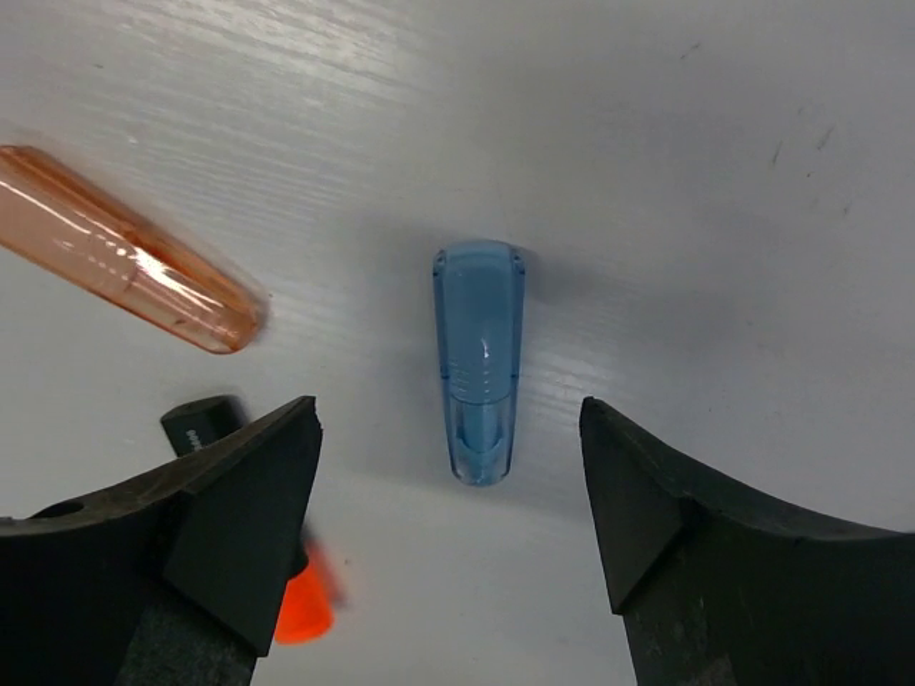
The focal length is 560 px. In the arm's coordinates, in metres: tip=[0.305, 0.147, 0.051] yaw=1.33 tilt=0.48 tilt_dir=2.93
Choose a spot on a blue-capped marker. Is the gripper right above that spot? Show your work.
Blue-capped marker: pixel (478, 275)
Going straight down, the gripper lands at: (452, 369)
Gap right in the image ≈ 0.007 m
Gap up in the image ≈ 0.031 m
Image right, in the arm's axes = (cos(yaw), sin(yaw)) = (cos(1.33), sin(1.33)) = (0.238, 0.971)
Image up, in the arm's axes = (-sin(yaw), cos(yaw)) = (-0.971, 0.238)
Move = gap right * image right + gap up * image up = 0.007 * (0.238, 0.971) + 0.031 * (-0.971, 0.238) = (-0.028, 0.014) m
Target = tip + move = (0.305, 0.147) + (-0.028, 0.014) = (0.277, 0.161) m
Length of the move = sqrt((-0.028)^2 + 0.014^2) = 0.031 m
Lined up (within 0.02 m)? 0.031 >= 0.02, so no
